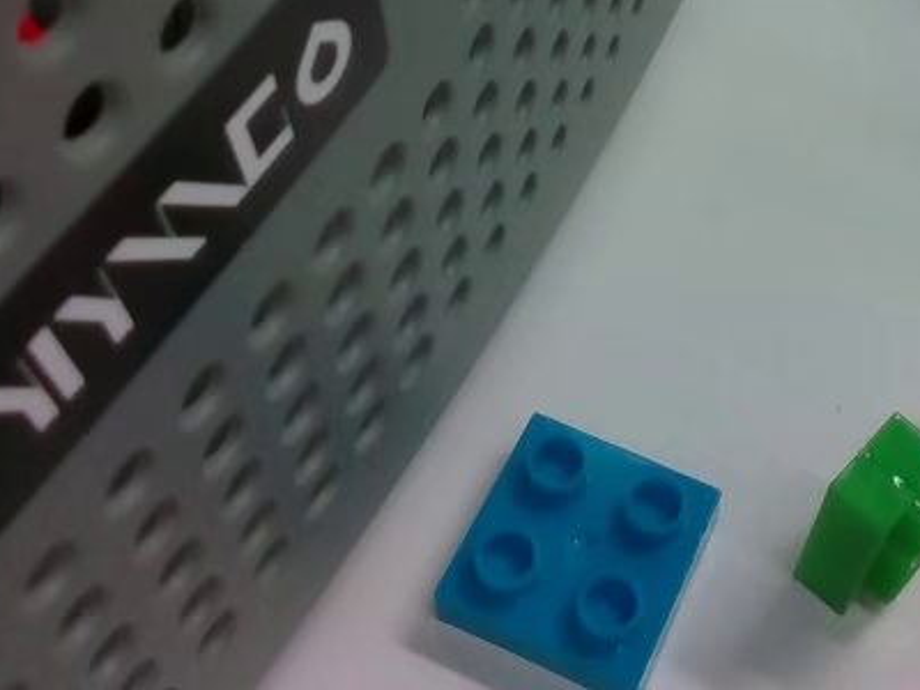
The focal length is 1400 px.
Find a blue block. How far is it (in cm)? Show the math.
Location: (580, 539)
Edges: (477, 513), (680, 600)
Size in pixels = sqrt((680 - 477)^2 + (600 - 513)^2) = 221 px
Real size ≈ 3.1 cm
Distance = focal length * real size / size in pixels = 1400 * 3.1 / 221 = 19.6 cm
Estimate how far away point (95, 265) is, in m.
0.11
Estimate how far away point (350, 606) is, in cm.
20.2
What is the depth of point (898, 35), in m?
0.28
